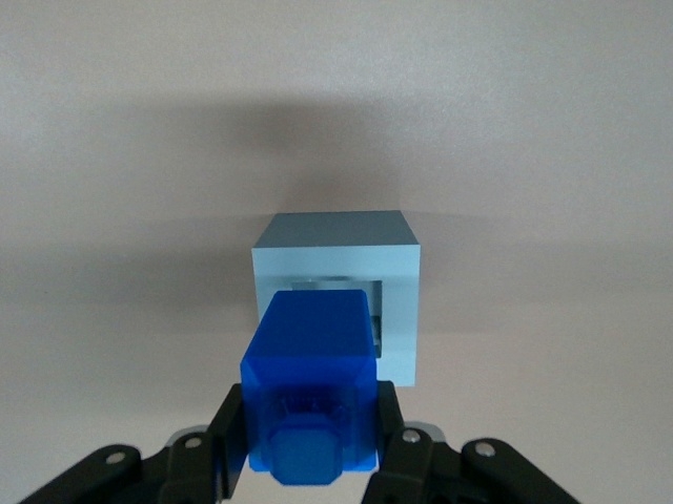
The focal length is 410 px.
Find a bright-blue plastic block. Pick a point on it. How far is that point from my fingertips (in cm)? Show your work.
Where the fingertips would meet: at (315, 391), depth ~ 15.5 cm
Bright-blue plastic block: at (309, 361), depth ~ 13.6 cm
Forward = object depth - fingertip depth = 13.6 - 15.5 = -1.9 cm
Right of the fingertips ~ -0.1 cm
Down from the fingertips ~ -1.7 cm
Distance = sqrt(forward**2 + right**2 + down**2) = sqrt((-1.9)**2 + (-0.1)**2 + (-1.7)**2) = 2.6 cm
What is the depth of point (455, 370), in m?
0.334
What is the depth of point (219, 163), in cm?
28.5
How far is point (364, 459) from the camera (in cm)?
13.9
